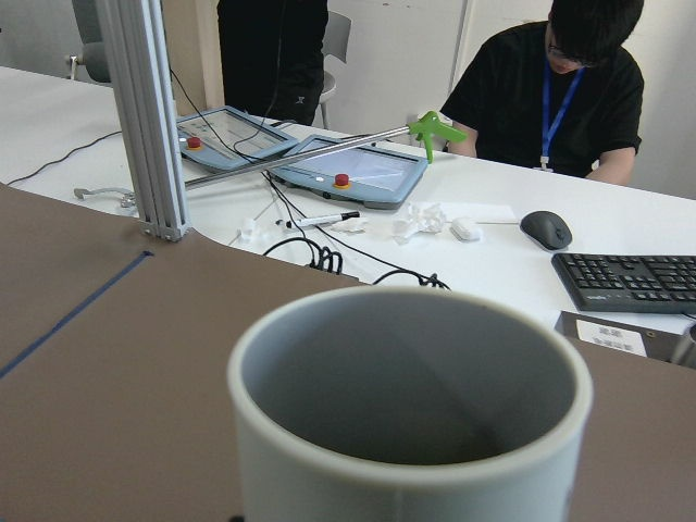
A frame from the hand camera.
The depth of pixel x=550, y=335 is 11.6 cm.
Along the camera's viewing axis, pixel x=440, y=22 is 221.5 cm out.
Measured from the camera, pixel x=230, y=123 is 123.8 cm away.
The photo places pixel x=631, y=210 at a depth of 106.4 cm.
